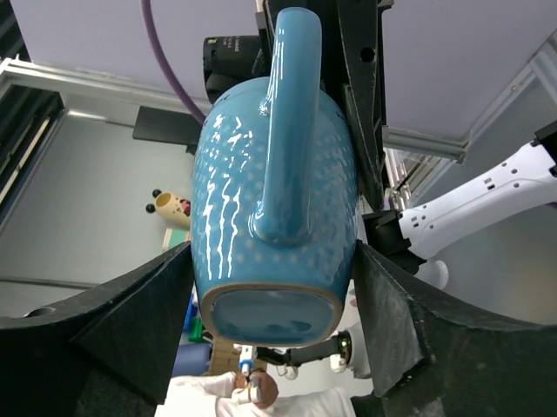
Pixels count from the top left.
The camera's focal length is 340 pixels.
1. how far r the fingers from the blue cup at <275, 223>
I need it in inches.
1.9 inches
